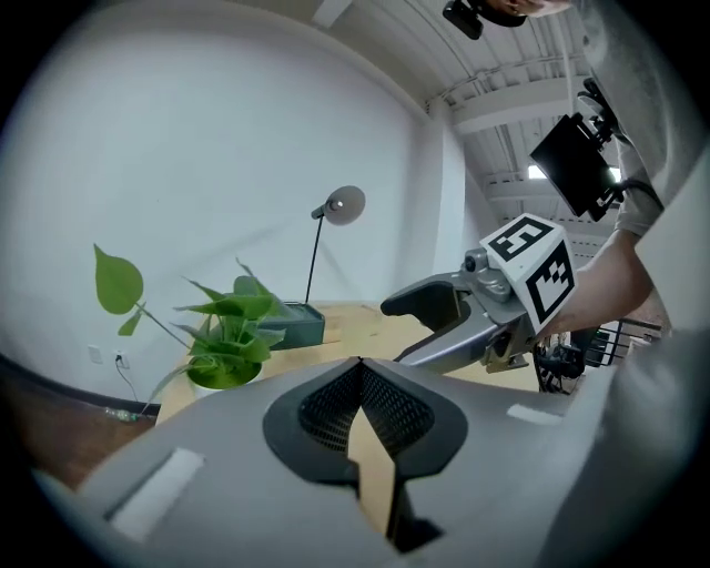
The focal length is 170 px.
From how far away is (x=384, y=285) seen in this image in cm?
124.8

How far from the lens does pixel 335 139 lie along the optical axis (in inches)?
33.07

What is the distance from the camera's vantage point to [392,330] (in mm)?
640

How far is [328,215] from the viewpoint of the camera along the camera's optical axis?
54.8 cm

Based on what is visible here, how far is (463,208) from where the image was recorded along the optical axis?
56.18 inches

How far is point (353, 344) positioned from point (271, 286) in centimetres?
59.1

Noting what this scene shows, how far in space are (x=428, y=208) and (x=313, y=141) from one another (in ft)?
3.206

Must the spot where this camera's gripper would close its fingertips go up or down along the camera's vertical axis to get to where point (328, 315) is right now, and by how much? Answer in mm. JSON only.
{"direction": "down", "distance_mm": 49}

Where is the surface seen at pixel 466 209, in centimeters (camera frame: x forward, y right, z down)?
(199.9, 153.0, -100.5)

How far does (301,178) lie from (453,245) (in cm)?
130.1

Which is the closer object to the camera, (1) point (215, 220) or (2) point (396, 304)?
(2) point (396, 304)

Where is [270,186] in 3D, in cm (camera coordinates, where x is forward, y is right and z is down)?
(70.2, -42.4, -45.9)

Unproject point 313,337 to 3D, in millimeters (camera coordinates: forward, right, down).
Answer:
(410, -112, 147)

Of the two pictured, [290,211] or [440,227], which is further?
[440,227]

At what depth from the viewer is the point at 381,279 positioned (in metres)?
1.218

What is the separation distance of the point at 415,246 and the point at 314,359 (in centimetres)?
122.3

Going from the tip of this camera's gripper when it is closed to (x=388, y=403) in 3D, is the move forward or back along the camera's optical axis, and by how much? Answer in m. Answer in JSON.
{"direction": "back", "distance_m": 0.036}

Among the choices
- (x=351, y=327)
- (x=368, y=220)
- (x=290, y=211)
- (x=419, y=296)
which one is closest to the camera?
(x=419, y=296)

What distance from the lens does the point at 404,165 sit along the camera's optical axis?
1205 millimetres

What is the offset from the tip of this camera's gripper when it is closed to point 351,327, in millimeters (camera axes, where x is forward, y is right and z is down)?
(267, -22, 55)

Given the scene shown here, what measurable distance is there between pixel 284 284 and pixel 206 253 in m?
0.397

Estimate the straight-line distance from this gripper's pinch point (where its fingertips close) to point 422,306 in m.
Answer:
0.122

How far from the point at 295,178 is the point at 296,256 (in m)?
0.418

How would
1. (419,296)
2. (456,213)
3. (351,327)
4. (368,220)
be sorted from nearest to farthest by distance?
(419,296) < (351,327) < (368,220) < (456,213)

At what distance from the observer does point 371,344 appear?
48.1cm

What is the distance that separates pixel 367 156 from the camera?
994 millimetres

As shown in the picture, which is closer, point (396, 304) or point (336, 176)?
point (396, 304)
